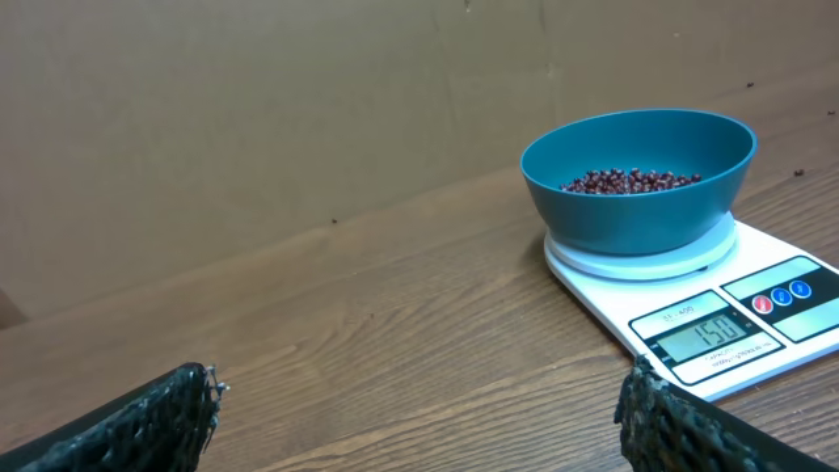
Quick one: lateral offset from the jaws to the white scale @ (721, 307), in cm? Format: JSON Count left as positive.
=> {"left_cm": -20.0}
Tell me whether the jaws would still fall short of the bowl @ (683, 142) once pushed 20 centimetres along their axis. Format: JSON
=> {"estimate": true}
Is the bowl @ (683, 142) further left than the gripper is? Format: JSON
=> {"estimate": false}
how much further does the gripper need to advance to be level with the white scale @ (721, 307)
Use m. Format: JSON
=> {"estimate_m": 0.162}
